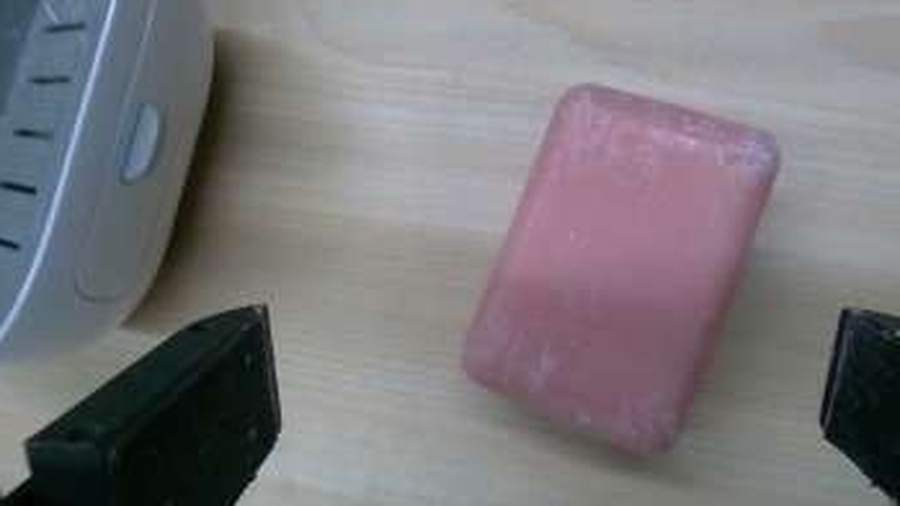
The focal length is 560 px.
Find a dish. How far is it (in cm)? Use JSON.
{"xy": [55, 161], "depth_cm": 12.9}
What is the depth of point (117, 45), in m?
0.132
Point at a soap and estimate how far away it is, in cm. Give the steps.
Location: (622, 262)
Edges: (560, 419), (678, 105)
Span in the image = sqrt((678 - 560)^2 + (419 - 105)^2) = 335 px
Real span ≈ 7.4 cm
Distance = focal length * real span / span in the image = 560 * 7.4 / 335 = 12.4 cm
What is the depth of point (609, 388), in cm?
12.0
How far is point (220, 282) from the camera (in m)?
0.179
